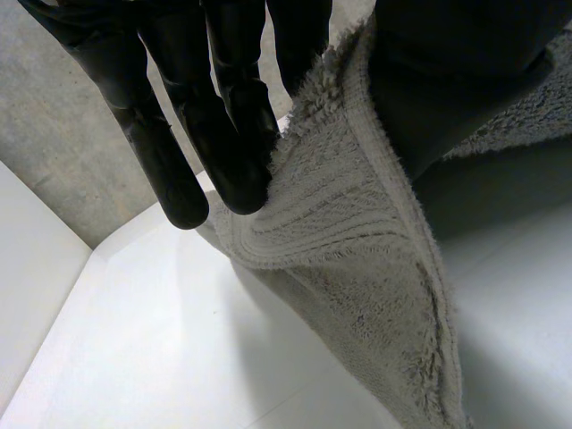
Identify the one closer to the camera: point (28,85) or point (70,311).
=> point (70,311)
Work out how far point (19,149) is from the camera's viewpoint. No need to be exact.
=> 22 inches
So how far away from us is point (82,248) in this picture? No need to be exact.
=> 23 inches
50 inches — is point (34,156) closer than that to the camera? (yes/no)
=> yes
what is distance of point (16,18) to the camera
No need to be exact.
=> 20 inches
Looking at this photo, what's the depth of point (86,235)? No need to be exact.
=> 25 inches
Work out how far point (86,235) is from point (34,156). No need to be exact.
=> 6 inches
